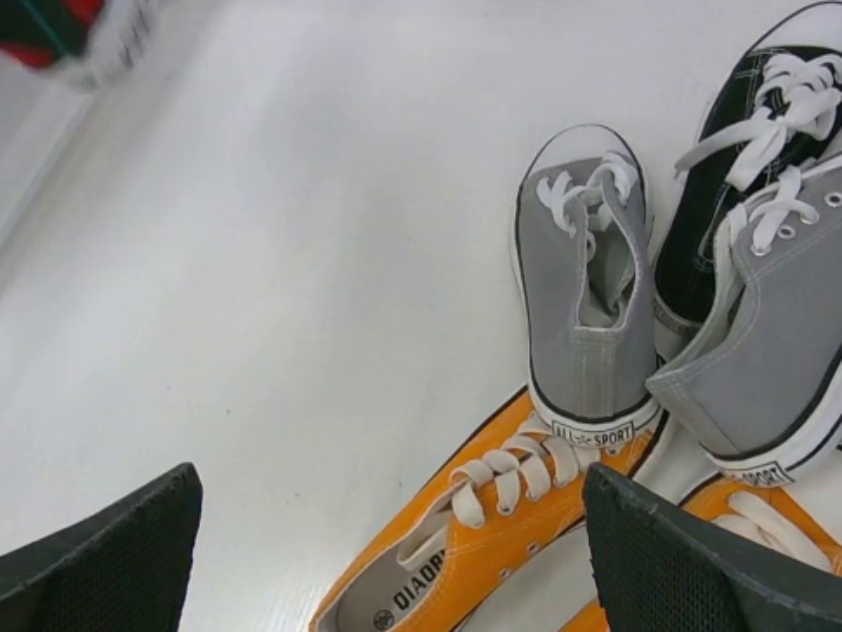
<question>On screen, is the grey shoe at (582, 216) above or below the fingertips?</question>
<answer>above</answer>
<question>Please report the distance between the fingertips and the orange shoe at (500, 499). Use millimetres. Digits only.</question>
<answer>203</answer>
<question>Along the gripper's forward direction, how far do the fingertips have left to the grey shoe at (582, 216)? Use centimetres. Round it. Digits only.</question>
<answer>22</answer>
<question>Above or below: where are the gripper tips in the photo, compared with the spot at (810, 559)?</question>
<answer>above</answer>
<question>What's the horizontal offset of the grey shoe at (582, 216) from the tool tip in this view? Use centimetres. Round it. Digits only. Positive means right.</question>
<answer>+10</answer>
